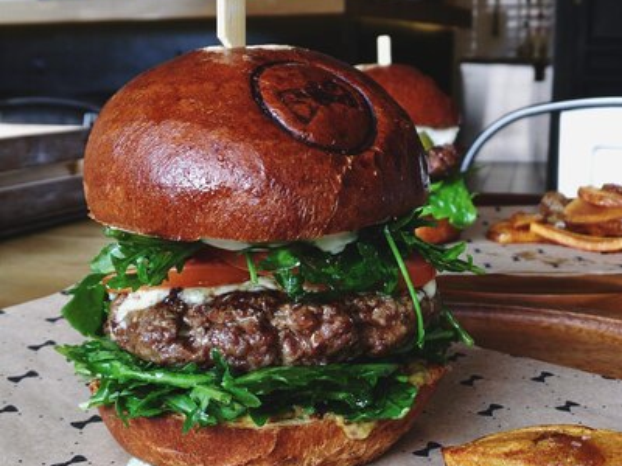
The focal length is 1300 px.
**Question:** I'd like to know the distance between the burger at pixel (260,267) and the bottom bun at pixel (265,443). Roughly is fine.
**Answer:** 2 inches.

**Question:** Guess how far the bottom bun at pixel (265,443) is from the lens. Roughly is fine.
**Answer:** 16 inches.

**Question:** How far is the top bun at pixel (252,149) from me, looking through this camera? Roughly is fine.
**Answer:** 15 inches.

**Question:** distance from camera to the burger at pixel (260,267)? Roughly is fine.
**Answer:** 16 inches.

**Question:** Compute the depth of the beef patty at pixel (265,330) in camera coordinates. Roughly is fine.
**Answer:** 16 inches.

